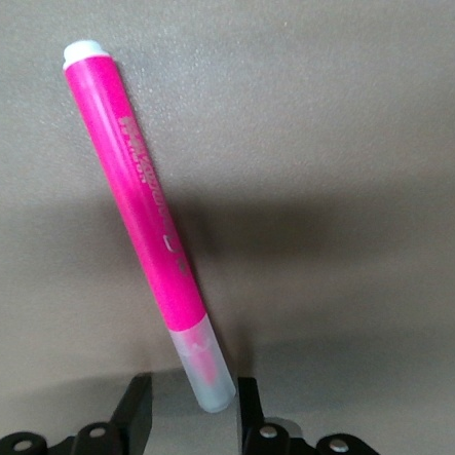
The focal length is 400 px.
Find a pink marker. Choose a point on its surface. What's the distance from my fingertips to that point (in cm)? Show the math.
Where the fingertips would meet: pixel (192, 401), depth ≈ 16.4 cm
Pink marker: pixel (89, 69), depth ≈ 11.7 cm
Ahead = object depth - fingertip depth = 11.7 - 16.4 = -4.7 cm
Right of the fingertips ≈ -2.8 cm
Down from the fingertips ≈ -11.6 cm
Distance = sqrt(ahead^2 + right^2 + down^2) = sqrt((-4.7)^2 + (-2.8)^2 + (-11.6)^2) = 12.8 cm
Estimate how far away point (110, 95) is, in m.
0.120
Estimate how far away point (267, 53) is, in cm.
12.9
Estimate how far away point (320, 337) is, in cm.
15.6
